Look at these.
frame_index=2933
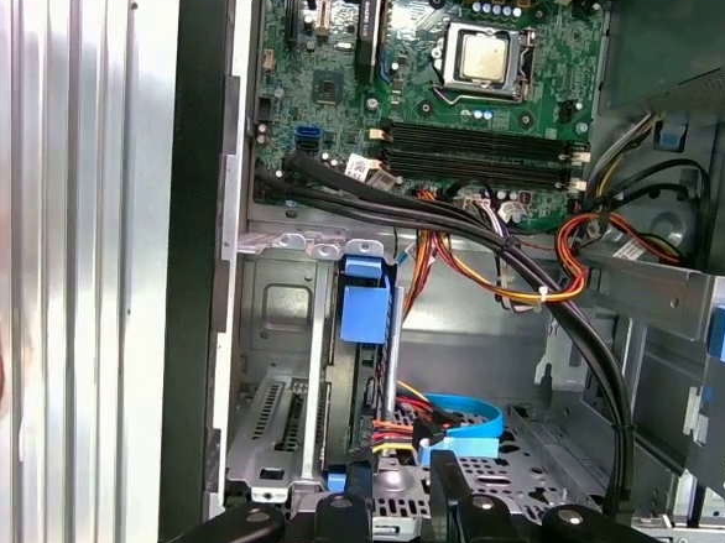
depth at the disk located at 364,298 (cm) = 22.7
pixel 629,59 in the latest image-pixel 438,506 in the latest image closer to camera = pixel 438,506 in the latest image
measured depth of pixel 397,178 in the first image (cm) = 35.3
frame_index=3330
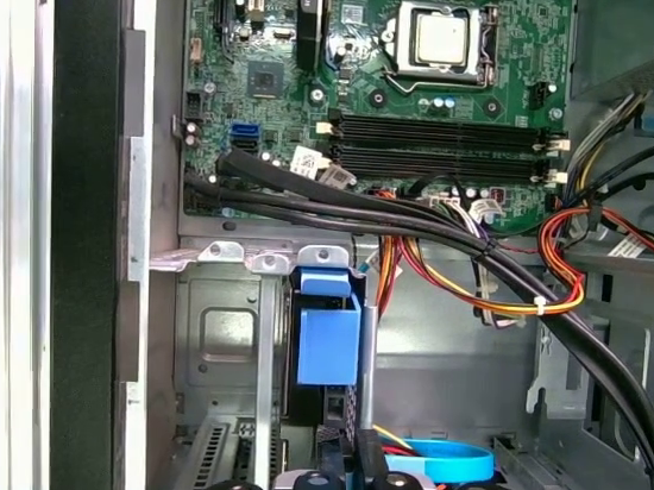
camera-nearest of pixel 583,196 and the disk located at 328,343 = disk located at 328,343
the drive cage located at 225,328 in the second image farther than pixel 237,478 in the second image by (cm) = 7.4
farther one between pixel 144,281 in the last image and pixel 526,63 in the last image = pixel 526,63 in the last image
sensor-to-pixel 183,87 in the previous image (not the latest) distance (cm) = 19.6
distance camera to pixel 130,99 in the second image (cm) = 14.2
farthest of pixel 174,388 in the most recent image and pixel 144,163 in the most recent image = pixel 174,388 in the most recent image
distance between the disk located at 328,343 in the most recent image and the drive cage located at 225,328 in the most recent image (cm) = 16.8
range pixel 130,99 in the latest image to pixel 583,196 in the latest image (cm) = 27.7
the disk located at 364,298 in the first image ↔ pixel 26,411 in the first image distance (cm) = 32.4
